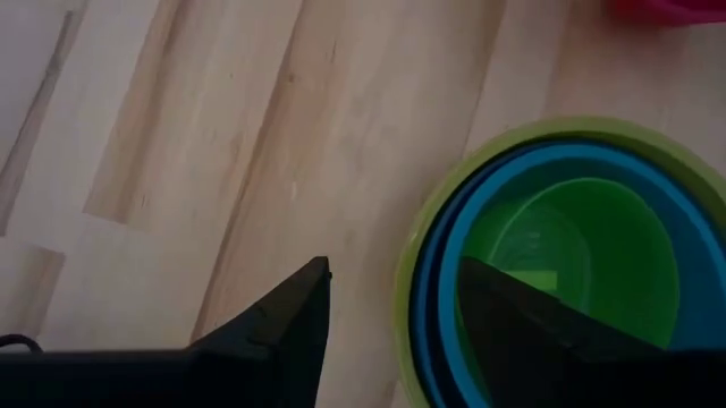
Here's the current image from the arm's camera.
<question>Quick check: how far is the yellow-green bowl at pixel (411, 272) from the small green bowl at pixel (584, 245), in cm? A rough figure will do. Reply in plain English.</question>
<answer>The direct distance between the yellow-green bowl at pixel (411, 272) and the small green bowl at pixel (584, 245) works out to 12 centimetres.</answer>
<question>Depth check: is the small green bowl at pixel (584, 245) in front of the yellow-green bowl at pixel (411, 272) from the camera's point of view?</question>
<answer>no</answer>
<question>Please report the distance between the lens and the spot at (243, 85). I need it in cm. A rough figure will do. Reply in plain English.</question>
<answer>The distance from the camera to the spot at (243, 85) is 25 centimetres.</answer>
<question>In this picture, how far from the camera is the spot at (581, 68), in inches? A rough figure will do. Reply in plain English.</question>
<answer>The spot at (581, 68) appears at a camera distance of 11 inches.</answer>
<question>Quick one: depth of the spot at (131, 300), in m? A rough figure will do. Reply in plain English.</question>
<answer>In camera coordinates, the spot at (131, 300) has a depth of 0.24 metres.</answer>
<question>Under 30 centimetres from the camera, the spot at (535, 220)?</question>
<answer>yes</answer>
